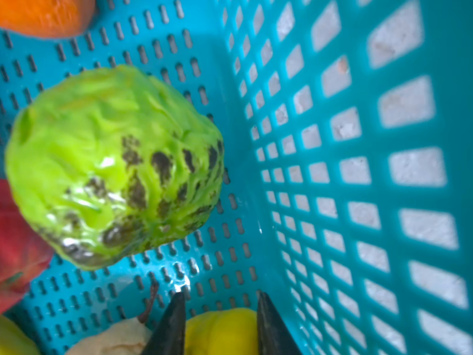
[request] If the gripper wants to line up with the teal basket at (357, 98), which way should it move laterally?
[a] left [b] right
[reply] b
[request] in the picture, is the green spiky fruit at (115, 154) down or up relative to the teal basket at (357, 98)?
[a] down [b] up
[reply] a
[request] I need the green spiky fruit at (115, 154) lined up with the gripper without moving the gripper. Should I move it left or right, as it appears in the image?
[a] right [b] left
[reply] a
